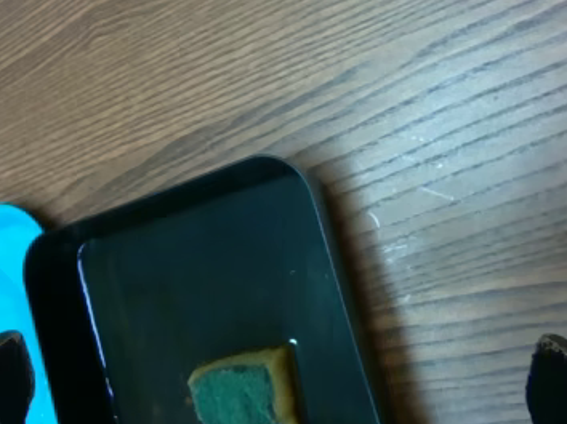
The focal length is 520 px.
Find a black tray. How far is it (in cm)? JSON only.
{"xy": [191, 277], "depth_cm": 30.1}
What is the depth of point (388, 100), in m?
0.26
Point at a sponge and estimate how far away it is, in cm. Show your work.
Position in the image: (244, 383)
Edges: (198, 419), (295, 403)
Span in the image = √((295 − 198)² + (419 − 403)²) = 98 px
True span ≈ 5.0 cm
Depth = focal length × true span / span in the image = 520 × 5.0 / 98 = 26.5 cm
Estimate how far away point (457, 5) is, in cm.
24.7
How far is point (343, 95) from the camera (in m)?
0.27
